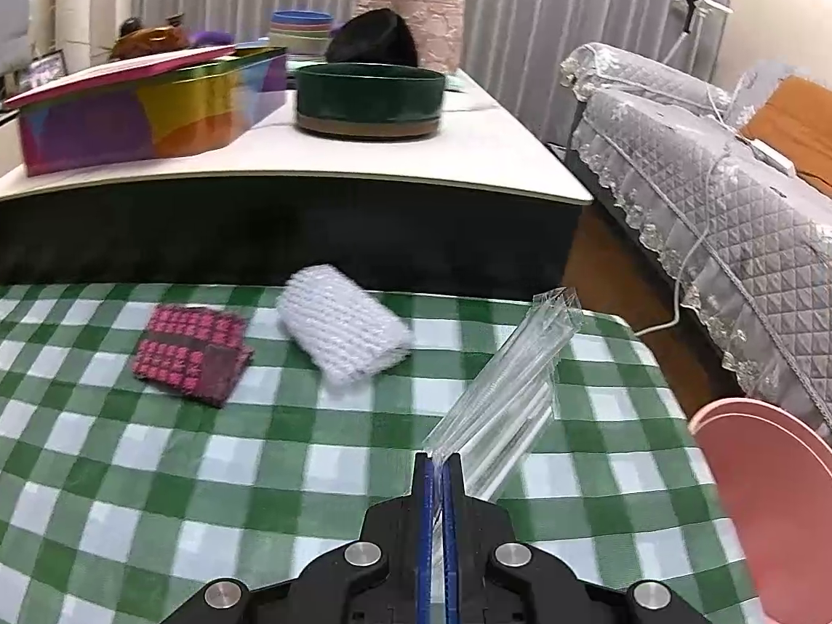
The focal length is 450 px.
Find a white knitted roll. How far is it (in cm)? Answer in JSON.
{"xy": [345, 324], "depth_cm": 26.9}
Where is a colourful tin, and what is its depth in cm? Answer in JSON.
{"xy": [148, 106], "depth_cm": 25.7}
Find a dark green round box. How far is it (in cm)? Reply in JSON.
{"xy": [370, 99], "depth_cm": 32.1}
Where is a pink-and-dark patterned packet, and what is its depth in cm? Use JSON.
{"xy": [192, 353], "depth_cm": 24.4}
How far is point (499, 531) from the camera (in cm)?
9.1
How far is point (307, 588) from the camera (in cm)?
6.7
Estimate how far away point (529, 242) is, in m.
0.331
